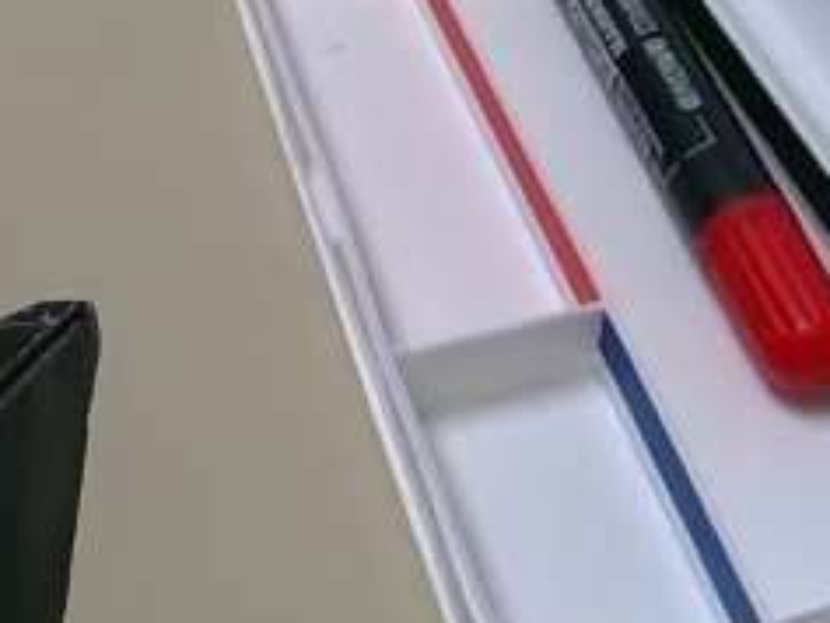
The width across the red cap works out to 1.7 centimeters.
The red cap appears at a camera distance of 22.7 centimeters.
